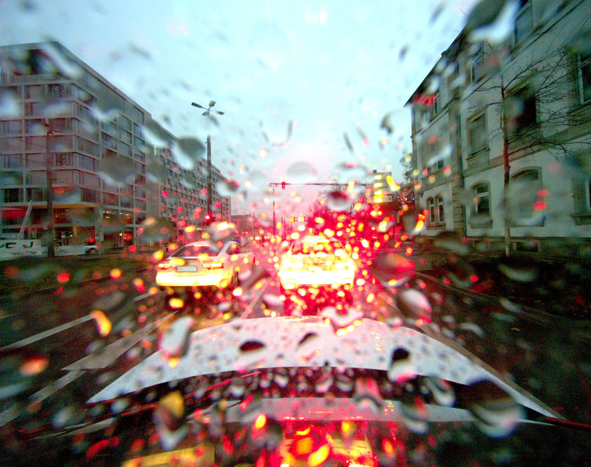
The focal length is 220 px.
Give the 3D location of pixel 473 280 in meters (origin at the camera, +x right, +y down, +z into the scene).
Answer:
(4.66, 1.29, 5.95)

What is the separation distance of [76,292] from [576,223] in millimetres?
16194

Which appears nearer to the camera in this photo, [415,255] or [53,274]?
[53,274]

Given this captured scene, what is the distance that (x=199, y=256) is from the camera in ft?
17.5

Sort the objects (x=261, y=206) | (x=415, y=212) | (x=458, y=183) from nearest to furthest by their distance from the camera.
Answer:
(x=458, y=183), (x=415, y=212), (x=261, y=206)

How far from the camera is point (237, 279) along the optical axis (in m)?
5.86

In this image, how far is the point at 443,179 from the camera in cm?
1472

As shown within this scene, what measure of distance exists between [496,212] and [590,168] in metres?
3.70

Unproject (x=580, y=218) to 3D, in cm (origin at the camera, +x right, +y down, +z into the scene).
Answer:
(974, -47, 768)

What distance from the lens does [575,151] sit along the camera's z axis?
7727 millimetres

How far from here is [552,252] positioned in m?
8.52

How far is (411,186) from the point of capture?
15.4 m

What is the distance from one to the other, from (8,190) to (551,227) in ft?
233

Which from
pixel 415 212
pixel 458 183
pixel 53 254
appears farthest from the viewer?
pixel 53 254

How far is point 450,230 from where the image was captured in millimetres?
14235

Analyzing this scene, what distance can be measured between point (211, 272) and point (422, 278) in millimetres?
6618

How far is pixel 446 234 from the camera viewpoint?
1466 centimetres

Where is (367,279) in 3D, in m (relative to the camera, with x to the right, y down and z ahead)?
(1.46, 1.01, 4.77)

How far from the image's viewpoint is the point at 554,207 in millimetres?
8447

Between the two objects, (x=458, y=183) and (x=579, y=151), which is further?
(x=458, y=183)

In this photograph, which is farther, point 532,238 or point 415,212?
point 415,212

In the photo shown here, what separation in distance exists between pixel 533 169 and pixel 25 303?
57.4 ft

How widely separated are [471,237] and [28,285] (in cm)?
1909
